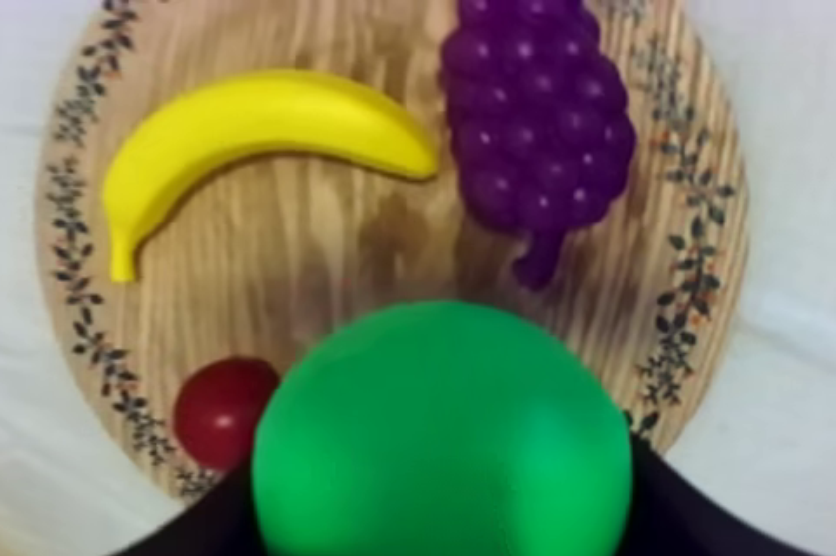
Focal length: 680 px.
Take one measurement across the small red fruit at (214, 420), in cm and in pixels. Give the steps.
Real span ≈ 4.9 cm
Opposite edges: (197, 463), (240, 358)
Span in pixels = √((240 - 197)² + (463 - 358)²) = 113 px
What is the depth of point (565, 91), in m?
0.23
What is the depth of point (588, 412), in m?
0.11
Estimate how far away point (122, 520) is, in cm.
33.6
